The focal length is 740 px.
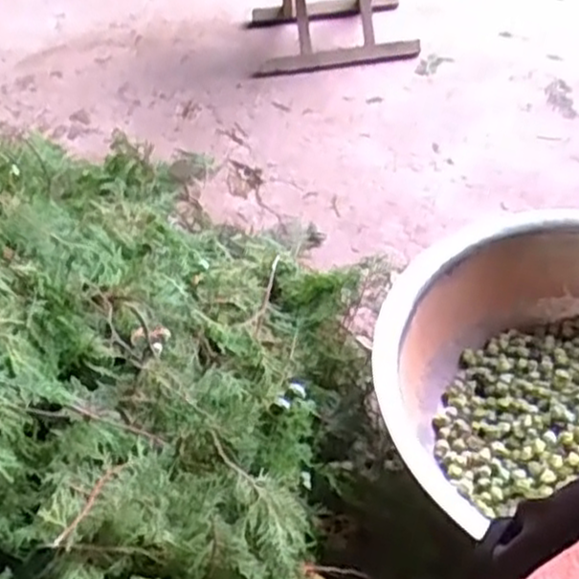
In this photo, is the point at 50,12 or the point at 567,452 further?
the point at 50,12

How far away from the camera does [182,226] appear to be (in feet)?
3.37

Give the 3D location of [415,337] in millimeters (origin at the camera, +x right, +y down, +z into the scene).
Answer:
(142, 53, 829)

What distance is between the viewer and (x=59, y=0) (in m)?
1.65

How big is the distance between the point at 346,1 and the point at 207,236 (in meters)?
0.69

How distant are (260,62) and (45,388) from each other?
930mm

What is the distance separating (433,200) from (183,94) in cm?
53.5

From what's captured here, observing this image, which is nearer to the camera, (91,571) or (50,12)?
(91,571)

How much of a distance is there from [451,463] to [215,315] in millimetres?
315

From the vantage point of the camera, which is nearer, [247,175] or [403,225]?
[403,225]

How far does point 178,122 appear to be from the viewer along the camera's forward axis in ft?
4.26

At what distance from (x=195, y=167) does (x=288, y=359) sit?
0.46 meters

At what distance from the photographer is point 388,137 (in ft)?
3.98

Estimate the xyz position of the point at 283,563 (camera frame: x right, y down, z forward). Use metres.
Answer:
(-0.004, 0.221, 0.613)

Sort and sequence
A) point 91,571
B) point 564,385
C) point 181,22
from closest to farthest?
point 91,571 < point 564,385 < point 181,22

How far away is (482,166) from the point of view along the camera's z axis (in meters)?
1.15

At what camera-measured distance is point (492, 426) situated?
81.4 centimetres

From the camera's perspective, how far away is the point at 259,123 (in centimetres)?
127.0

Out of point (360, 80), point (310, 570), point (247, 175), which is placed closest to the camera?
point (310, 570)

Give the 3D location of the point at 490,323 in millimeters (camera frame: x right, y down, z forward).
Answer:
(246, 42, 903)

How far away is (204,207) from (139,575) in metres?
0.66

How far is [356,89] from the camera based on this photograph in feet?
4.27

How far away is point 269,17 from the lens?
151.7 centimetres
